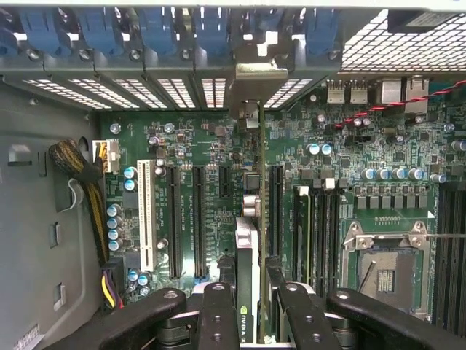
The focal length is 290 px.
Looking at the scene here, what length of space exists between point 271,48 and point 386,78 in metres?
0.126

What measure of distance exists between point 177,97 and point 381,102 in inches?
5.62

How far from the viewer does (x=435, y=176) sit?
0.234 meters

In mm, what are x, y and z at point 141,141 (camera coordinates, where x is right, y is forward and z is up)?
(-72, 226, 29)

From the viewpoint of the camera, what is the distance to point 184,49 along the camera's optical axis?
116 mm

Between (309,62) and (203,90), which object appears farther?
(203,90)

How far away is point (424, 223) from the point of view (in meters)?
0.241

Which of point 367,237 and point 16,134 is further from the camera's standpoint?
point 367,237

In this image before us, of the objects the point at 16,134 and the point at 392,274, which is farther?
the point at 392,274

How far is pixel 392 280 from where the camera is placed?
243mm

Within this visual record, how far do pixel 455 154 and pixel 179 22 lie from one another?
0.812 ft

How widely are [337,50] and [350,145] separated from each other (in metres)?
0.128

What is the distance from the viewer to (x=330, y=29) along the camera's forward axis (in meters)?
0.104

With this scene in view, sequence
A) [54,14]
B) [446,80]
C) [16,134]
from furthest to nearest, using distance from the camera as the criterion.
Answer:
[446,80] → [16,134] → [54,14]

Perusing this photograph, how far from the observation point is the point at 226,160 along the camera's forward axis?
230 mm

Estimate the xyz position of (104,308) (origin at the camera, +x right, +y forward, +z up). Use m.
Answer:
(-0.094, 0.210, -0.096)

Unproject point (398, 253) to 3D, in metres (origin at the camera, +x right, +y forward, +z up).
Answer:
(0.141, 0.240, -0.063)

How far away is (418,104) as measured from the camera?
7.99 inches

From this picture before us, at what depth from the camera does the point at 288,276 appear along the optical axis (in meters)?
0.236

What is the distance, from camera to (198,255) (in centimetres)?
23.3

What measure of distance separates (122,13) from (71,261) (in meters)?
0.158

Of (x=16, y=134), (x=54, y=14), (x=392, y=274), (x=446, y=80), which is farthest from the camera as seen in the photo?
(x=392, y=274)

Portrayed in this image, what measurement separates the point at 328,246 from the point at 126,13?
0.213m
